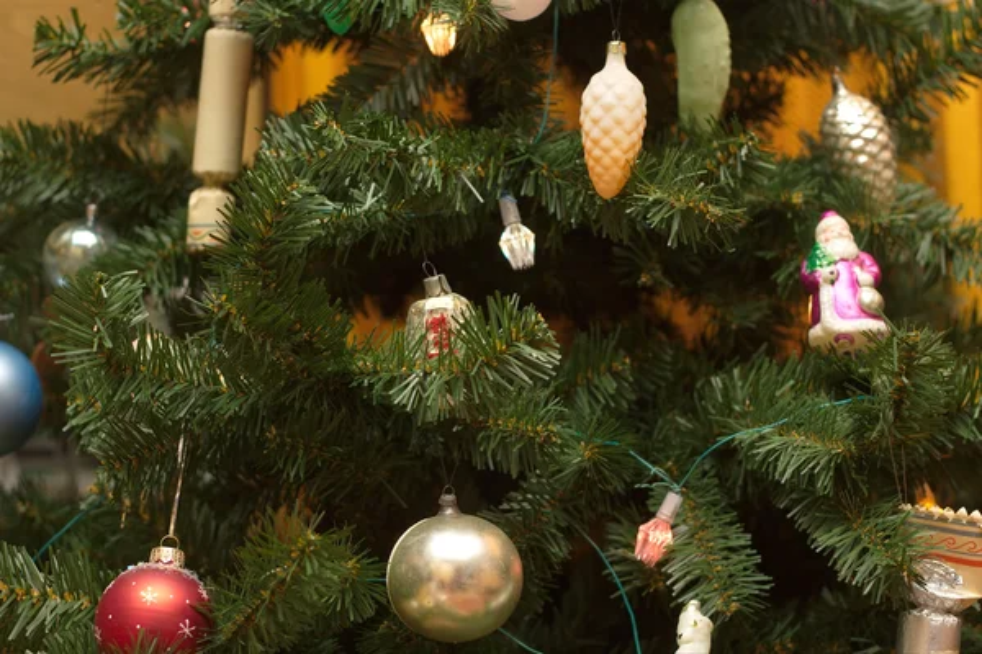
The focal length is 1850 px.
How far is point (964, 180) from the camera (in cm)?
128.5
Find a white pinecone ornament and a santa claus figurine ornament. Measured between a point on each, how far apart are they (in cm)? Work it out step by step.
White pinecone ornament: pixel (612, 123), depth ≈ 85.5 cm
Santa claus figurine ornament: pixel (842, 290), depth ≈ 89.4 cm
Difference in the image plane ≈ 13.7 cm
Depth difference = 89.4 − 85.5 = 3.9 cm
Total distance = √(difference in the image plane² + depth difference²) = √(13.7² + 3.9²) = 14.2 cm
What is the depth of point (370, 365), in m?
0.813
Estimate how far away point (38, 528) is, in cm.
103.1
